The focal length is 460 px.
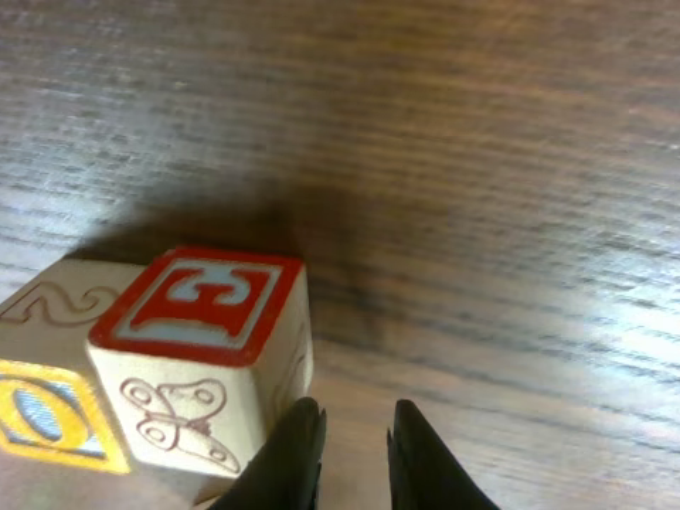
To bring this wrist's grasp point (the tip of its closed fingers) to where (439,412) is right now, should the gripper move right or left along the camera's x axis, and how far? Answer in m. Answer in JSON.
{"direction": "right", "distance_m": 0.021}

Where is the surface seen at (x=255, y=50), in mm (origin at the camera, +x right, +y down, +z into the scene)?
(-13, -32, 72)

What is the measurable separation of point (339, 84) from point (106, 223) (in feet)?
0.192

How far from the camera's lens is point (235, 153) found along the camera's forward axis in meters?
0.083

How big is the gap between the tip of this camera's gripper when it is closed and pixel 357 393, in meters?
0.016

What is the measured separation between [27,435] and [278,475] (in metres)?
0.067

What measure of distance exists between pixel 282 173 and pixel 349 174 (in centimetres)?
1.2

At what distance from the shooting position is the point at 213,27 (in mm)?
72

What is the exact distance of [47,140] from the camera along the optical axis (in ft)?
0.293

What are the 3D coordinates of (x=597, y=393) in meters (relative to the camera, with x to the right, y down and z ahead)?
(0.055, 0.030, 0.096)

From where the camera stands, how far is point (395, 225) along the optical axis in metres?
0.084

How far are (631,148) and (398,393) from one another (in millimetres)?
70

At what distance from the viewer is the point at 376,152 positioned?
7.7cm

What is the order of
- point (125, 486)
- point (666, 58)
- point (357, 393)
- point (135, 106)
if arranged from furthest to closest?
point (125, 486)
point (357, 393)
point (135, 106)
point (666, 58)

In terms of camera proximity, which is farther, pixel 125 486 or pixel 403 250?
pixel 125 486

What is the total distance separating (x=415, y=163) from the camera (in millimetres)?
77

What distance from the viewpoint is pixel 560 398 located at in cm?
9.9

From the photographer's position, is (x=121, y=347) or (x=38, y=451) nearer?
(x=121, y=347)

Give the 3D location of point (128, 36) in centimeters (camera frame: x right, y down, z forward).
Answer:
(-3.4, -3.6, 7.5)

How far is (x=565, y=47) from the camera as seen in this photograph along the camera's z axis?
6.3 centimetres

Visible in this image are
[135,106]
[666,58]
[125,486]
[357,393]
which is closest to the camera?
[666,58]

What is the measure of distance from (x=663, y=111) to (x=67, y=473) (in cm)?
20.0

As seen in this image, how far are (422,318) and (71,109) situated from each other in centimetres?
7.8

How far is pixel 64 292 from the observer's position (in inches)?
3.80

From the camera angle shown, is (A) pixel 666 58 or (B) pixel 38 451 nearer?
(A) pixel 666 58

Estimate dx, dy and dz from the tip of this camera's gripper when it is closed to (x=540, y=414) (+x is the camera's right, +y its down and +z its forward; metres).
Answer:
(0.043, 0.002, 0.008)

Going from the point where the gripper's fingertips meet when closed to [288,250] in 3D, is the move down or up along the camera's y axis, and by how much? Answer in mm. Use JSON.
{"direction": "up", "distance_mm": 36}
